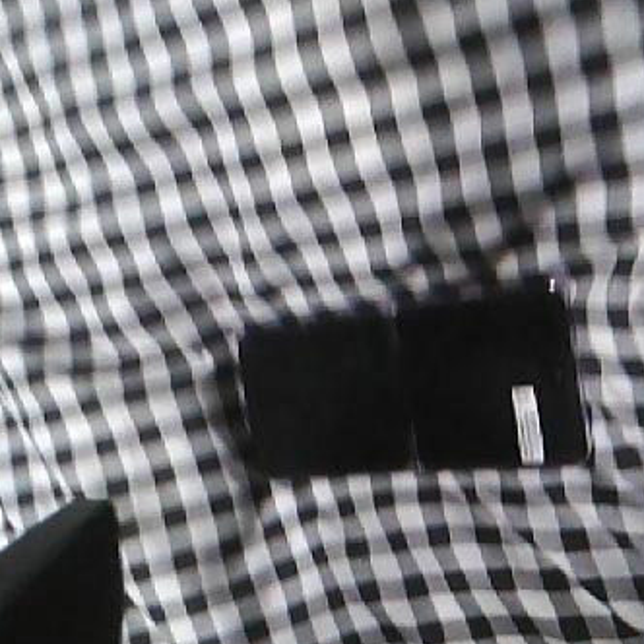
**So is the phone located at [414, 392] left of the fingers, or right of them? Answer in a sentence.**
For alignment with the phone located at [414, 392], the direction of travel is left.

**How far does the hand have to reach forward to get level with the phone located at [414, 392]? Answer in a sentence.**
The approach-axis offset between the TCP and the phone located at [414, 392] is 27.7 cm.

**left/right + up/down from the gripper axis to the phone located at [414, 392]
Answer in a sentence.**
The in-plane displacement from the gripper axis to the phone located at [414, 392] amounts to 1.5 cm left and 10.6 cm down.

